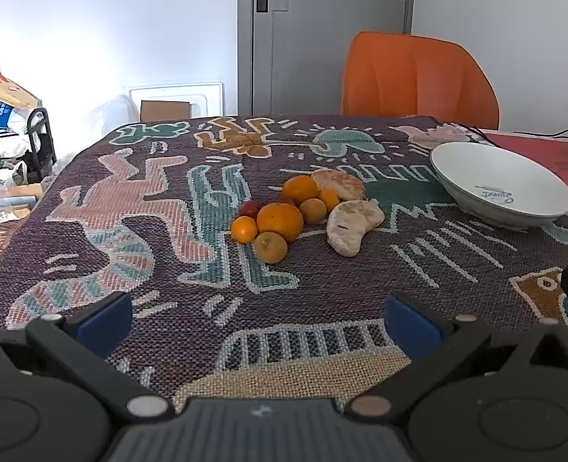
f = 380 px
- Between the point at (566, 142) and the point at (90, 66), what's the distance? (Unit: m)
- ~1.928 meters
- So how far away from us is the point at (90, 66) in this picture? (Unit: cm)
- ~155.8 centimeters
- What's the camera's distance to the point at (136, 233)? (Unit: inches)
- ~13.8 inches
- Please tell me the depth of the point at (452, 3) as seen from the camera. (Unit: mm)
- ~1329 millimeters
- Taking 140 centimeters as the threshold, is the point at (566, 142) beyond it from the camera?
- no
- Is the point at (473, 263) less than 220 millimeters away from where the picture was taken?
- no
